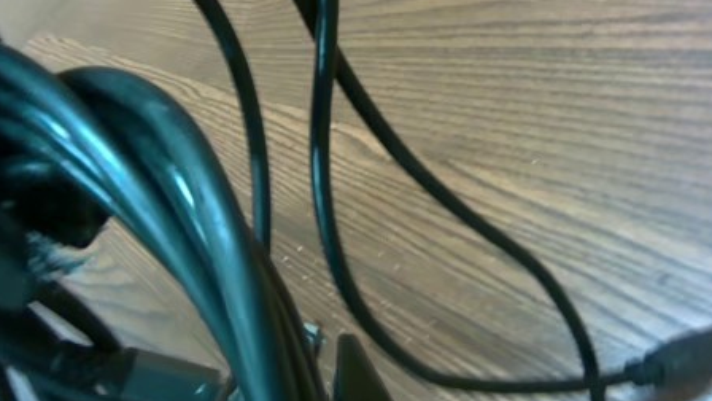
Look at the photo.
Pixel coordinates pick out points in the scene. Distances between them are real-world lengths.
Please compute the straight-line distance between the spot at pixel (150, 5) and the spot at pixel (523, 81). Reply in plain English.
Straight-line distance, the spot at pixel (150, 5) to the spot at pixel (523, 81): 19.2 in.
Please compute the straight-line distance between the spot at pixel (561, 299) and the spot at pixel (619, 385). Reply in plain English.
Straight-line distance, the spot at pixel (561, 299) to the spot at pixel (619, 385): 1.5 in.
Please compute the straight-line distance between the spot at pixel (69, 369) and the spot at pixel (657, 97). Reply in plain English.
Straight-line distance, the spot at pixel (69, 369) to the spot at pixel (657, 97): 10.5 in.
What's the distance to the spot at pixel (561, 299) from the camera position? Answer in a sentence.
The camera sees the spot at pixel (561, 299) at a depth of 9.0 in.
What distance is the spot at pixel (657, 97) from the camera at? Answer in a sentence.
Seen from the camera, the spot at pixel (657, 97) lies at a depth of 10.0 in.
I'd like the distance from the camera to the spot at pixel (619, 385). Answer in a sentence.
The spot at pixel (619, 385) has a depth from the camera of 8.1 in.
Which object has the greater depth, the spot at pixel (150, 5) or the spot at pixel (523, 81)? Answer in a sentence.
As for the spot at pixel (150, 5) and the spot at pixel (523, 81), the farther away is the spot at pixel (150, 5).
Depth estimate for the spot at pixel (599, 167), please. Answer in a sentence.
Relative to the camera, the spot at pixel (599, 167) sits at a depth of 9.9 in.
